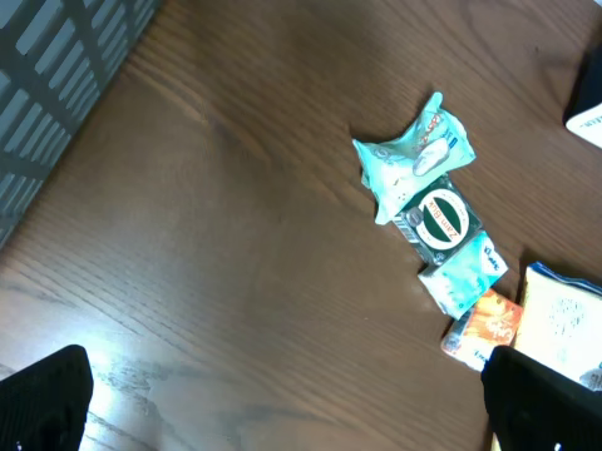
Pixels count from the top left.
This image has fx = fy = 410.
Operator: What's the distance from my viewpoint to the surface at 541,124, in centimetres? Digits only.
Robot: 44.3
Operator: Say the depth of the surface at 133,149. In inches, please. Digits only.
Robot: 13.0
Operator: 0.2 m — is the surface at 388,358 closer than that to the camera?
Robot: No
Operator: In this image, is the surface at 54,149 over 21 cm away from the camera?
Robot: Yes
